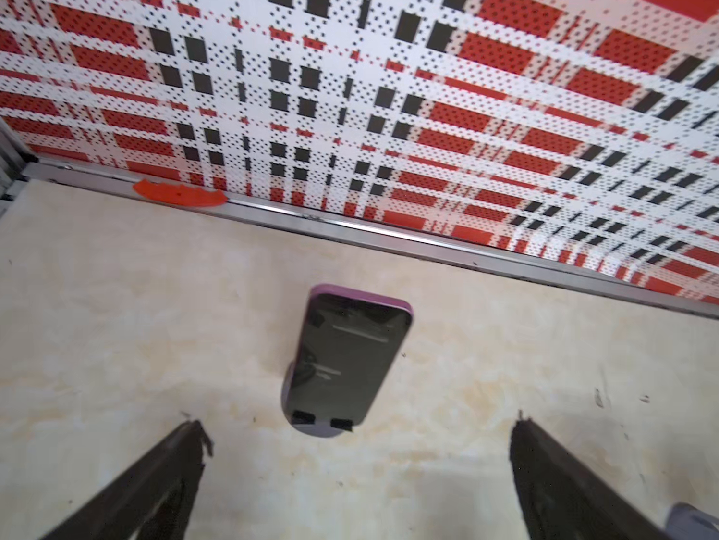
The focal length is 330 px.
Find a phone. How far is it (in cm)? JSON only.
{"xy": [358, 324], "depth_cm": 21.3}
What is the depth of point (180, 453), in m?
0.083
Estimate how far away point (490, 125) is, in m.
0.364
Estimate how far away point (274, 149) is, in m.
0.413
